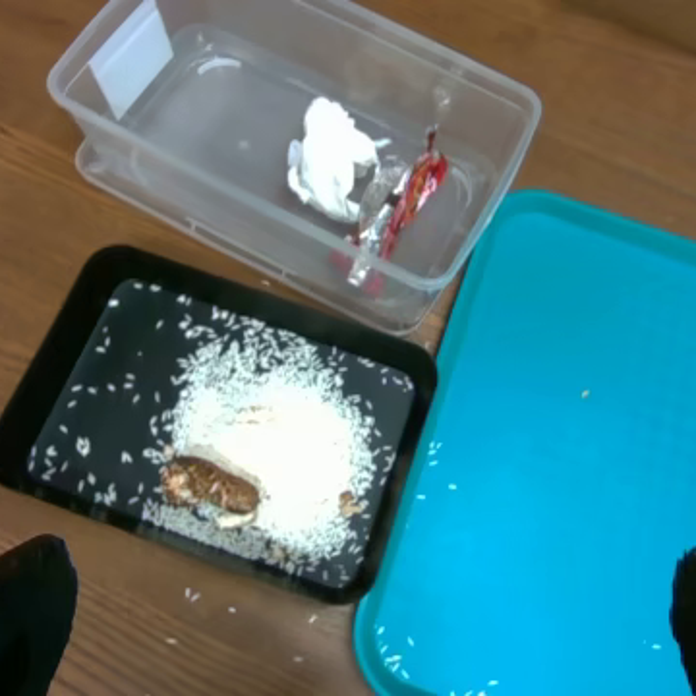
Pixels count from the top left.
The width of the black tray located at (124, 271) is 193 millimeters.
